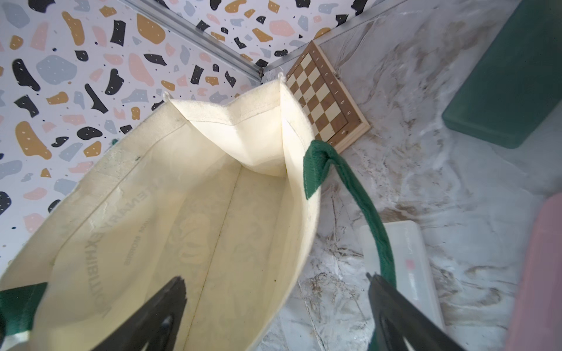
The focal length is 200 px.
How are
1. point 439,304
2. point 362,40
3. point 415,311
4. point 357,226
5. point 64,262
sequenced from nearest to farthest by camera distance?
point 415,311 < point 64,262 < point 439,304 < point 357,226 < point 362,40

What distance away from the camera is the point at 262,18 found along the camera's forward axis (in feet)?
1.51

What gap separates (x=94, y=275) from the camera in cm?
20.9

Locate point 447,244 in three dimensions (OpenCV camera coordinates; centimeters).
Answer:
(19.3, 7.4, 22.2)

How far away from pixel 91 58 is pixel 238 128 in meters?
0.50

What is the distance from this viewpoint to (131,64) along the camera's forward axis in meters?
0.49

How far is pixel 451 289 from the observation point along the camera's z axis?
21.3 cm

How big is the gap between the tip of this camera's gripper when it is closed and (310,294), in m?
0.30

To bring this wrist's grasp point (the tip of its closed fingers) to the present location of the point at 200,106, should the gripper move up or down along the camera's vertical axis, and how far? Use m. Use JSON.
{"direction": "up", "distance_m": 0.111}

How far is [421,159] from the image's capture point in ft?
0.84

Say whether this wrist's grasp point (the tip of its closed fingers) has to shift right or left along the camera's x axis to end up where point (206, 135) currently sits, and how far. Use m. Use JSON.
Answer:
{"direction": "left", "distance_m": 0.080}

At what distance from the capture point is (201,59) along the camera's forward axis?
577 millimetres

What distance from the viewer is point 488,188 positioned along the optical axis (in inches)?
8.08

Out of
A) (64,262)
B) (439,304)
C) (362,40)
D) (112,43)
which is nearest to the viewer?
(64,262)

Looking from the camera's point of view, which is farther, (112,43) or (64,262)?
(112,43)

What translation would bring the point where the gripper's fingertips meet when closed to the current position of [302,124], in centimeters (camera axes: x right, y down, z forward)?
(1.9, -8.5, 5.1)

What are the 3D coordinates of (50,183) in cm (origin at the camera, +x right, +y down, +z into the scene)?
(-49.7, 2.0, 43.2)

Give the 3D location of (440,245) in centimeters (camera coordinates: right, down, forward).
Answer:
(18.9, 7.7, 22.6)

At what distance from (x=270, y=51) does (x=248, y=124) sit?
0.47 metres

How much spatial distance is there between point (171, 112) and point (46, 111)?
43.6cm

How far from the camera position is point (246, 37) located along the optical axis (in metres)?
0.53

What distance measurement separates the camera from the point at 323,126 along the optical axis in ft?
1.16

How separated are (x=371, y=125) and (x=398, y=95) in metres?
0.05

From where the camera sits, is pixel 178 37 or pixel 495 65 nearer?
pixel 495 65

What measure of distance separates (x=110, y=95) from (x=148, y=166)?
391 millimetres

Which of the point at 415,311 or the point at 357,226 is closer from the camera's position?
the point at 415,311

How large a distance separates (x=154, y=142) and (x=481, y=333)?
0.38 metres
